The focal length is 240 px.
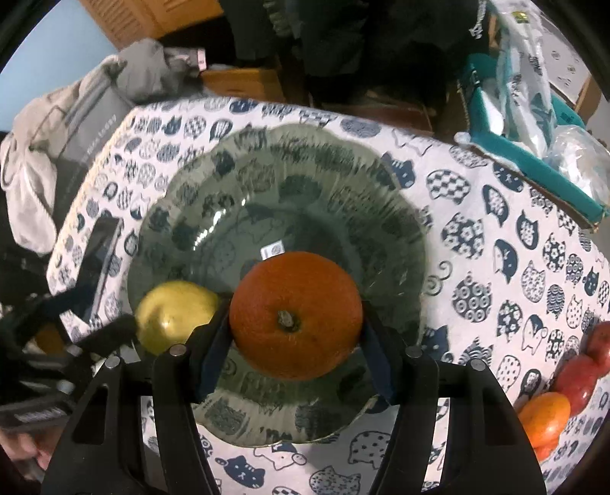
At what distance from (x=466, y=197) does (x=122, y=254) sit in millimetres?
387

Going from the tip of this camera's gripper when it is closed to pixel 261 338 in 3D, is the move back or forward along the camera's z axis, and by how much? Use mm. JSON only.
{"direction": "back", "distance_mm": 42}

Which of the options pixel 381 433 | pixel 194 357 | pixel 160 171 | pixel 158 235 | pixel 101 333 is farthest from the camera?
pixel 160 171

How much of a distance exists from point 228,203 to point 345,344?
188 millimetres

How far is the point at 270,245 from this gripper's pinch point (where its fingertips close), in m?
0.09

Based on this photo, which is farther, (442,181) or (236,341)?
(442,181)

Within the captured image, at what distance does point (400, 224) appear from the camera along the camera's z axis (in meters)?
0.17

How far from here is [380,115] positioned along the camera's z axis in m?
0.52

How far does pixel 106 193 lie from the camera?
0.29 metres

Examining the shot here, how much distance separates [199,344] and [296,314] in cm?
3.8

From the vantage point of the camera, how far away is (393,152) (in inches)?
7.46

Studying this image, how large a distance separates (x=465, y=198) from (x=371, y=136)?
0.10 meters

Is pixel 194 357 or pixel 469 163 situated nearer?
pixel 194 357

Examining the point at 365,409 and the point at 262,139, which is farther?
the point at 262,139

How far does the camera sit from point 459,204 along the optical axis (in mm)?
155

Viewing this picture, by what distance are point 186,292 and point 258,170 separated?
0.456ft

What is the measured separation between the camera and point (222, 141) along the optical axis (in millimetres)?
244

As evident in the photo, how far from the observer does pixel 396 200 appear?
0.18 meters

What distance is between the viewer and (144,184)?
0.905ft

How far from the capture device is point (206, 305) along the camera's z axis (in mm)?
160

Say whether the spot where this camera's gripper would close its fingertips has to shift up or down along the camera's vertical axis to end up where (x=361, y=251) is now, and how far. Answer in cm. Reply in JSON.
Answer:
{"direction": "up", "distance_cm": 3.2}

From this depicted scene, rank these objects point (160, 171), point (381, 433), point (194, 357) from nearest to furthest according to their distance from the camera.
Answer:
point (194, 357) < point (381, 433) < point (160, 171)

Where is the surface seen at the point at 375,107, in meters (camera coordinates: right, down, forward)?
(0.217, -0.376, 0.530)

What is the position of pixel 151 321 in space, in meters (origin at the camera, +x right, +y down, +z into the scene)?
(-0.105, 0.055, 0.142)

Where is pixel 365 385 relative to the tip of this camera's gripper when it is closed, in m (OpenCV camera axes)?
(0.048, 0.060, 0.008)

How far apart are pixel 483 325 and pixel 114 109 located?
66.8 centimetres

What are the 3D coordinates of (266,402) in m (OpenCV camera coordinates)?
(-0.023, 0.128, 0.161)
